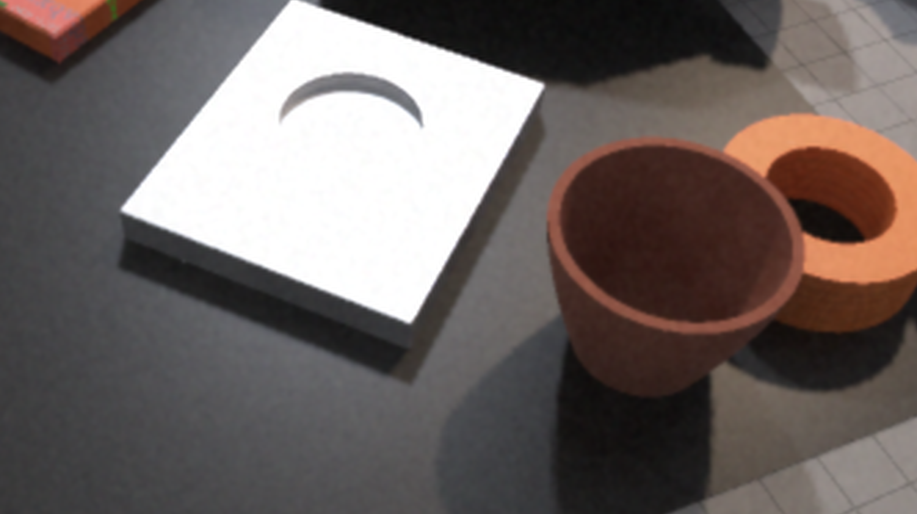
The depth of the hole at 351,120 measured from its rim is 0.2 inches.
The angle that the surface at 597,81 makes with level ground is 0 deg.
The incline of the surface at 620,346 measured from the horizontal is 76 deg.
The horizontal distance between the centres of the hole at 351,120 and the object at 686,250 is 3.6 inches.
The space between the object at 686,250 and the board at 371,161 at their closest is 1.0 inches.
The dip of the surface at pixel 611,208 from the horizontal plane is 75 deg.
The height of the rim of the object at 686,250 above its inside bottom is 1.3 inches.
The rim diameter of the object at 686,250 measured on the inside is 2.0 inches.
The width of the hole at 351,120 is 1.5 inches.
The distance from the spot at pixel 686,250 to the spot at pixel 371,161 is 3.2 inches.
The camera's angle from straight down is 40 deg.
